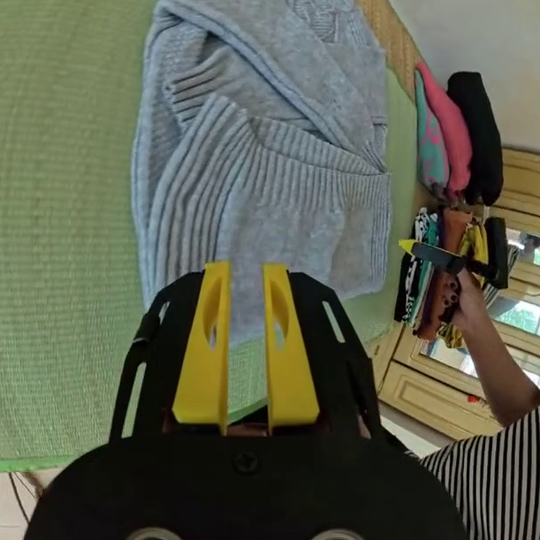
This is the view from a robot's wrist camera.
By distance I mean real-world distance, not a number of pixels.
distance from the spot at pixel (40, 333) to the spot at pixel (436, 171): 90 centimeters
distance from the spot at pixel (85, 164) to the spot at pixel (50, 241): 7 centimeters
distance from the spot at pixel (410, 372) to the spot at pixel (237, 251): 169 centimeters
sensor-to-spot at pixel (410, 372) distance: 145 centimeters
